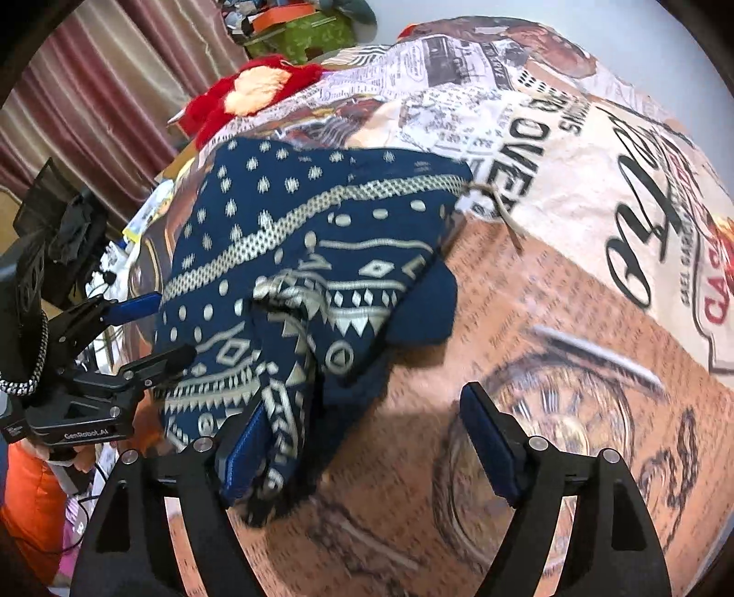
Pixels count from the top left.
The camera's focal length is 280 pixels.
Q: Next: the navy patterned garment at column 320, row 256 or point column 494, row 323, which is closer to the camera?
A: navy patterned garment at column 320, row 256
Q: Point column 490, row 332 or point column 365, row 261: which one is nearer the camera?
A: point column 365, row 261
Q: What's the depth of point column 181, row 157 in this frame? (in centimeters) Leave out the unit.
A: 49.5
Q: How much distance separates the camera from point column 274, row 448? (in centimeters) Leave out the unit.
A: 9.6
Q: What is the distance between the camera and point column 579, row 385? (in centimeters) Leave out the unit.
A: 13.3
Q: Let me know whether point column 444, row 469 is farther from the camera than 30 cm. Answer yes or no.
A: No
